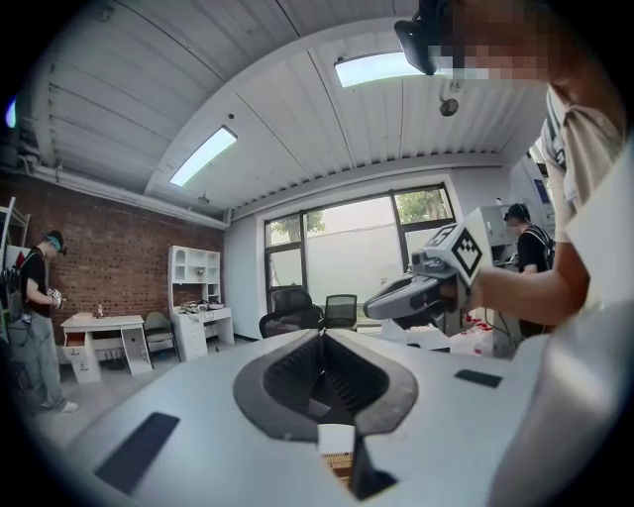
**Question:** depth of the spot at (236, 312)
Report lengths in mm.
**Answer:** Maybe 2854 mm.

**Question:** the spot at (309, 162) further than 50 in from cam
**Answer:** Yes

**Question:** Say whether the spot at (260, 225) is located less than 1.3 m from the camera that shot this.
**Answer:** No

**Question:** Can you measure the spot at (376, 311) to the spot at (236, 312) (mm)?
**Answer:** Roughly 3459 mm in a straight line.

